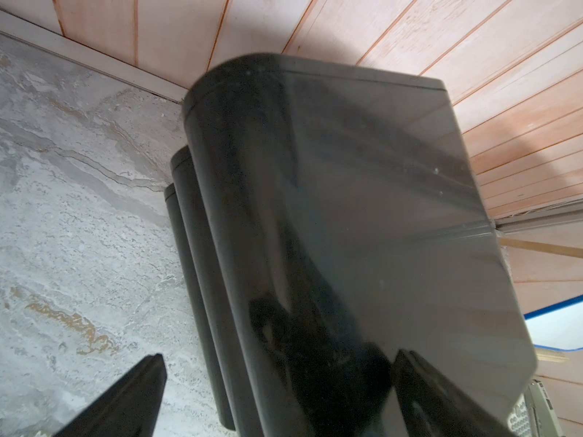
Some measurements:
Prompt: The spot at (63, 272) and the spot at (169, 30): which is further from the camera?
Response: the spot at (169, 30)

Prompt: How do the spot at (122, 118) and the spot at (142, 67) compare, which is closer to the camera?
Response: the spot at (122, 118)

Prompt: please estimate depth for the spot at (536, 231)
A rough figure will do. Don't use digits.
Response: sixty-one centimetres

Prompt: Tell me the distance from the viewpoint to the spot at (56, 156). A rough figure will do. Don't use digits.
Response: twenty centimetres

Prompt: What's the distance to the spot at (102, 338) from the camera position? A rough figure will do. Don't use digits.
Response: nineteen centimetres

